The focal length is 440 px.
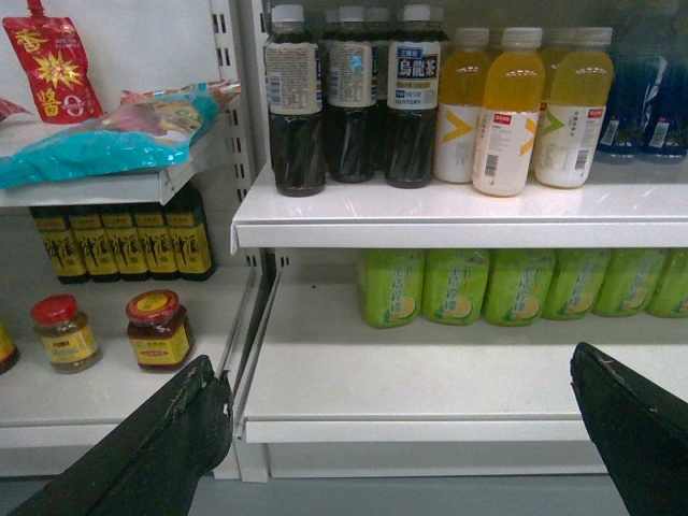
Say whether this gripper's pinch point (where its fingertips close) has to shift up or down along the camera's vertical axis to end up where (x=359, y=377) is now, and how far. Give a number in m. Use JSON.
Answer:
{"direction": "down", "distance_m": 0.145}

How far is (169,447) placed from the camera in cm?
7.7

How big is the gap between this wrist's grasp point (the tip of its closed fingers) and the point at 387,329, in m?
0.64

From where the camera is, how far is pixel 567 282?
2.281 feet

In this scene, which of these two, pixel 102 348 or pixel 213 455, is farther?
pixel 102 348

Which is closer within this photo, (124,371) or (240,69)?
(124,371)

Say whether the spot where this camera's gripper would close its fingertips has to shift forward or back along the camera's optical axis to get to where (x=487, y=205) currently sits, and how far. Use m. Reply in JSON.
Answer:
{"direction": "forward", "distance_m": 0.420}

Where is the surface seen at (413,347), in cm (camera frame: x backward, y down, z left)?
(-69.0, 13.4, -9.9)

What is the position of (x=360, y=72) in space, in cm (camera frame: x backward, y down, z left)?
(-52.5, -23.3, -1.2)

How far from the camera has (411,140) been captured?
0.54m

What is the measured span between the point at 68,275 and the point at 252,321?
0.40 meters

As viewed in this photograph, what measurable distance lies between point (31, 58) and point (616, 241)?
2.827 feet

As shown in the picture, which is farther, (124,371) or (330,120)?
(124,371)

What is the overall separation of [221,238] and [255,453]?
1.415 ft

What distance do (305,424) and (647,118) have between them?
670 mm

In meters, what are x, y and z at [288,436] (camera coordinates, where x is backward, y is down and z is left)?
(-0.579, 0.233, 0.084)

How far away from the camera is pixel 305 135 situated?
1.696 feet

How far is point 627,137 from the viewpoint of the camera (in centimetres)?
65.1

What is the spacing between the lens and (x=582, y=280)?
0.69m

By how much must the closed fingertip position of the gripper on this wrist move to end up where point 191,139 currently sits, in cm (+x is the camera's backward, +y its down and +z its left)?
(-39.7, -16.7, 19.2)

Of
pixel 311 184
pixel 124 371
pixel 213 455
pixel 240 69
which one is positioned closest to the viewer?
pixel 213 455

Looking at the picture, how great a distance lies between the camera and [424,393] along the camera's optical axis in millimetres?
609

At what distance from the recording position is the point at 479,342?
69.8cm

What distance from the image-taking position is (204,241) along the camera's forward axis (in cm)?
85.0

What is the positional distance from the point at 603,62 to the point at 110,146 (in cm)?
55.5

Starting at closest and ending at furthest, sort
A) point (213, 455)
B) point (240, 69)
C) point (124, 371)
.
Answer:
point (213, 455)
point (124, 371)
point (240, 69)

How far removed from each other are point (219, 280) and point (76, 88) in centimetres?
40.3
